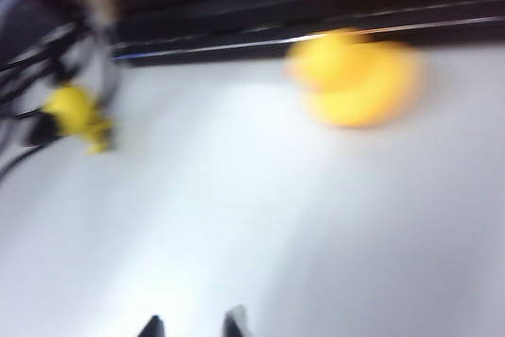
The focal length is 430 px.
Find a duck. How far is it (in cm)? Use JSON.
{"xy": [354, 75], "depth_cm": 19.9}
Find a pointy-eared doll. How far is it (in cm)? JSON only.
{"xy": [77, 114], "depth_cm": 27.7}
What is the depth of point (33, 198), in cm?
31.7
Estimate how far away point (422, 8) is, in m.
0.197
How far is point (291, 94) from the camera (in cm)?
24.6
